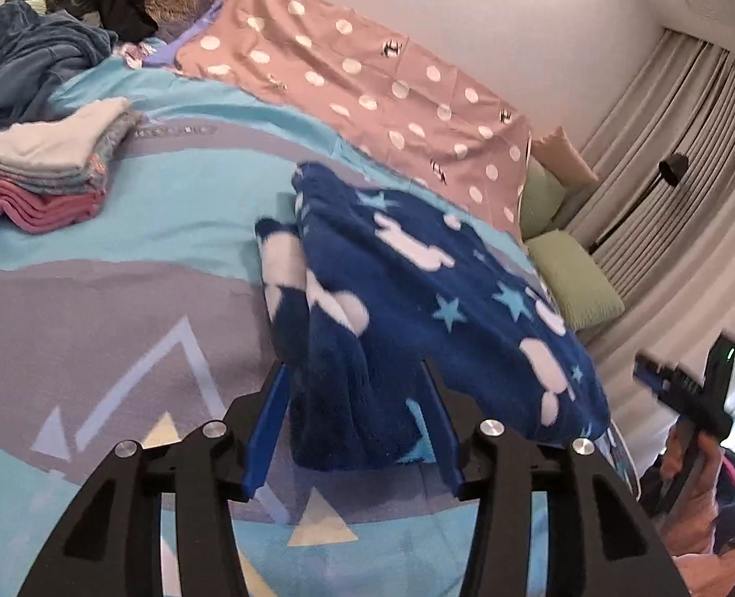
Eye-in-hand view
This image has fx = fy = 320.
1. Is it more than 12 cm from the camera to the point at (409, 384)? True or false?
true
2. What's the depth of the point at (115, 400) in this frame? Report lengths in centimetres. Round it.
approximately 13 cm
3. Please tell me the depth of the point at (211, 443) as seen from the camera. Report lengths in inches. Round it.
approximately 3 in
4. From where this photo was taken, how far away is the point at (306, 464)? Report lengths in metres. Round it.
approximately 0.14 m
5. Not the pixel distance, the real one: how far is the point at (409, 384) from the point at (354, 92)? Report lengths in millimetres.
approximately 1043 mm
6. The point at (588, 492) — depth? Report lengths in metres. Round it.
approximately 0.05 m
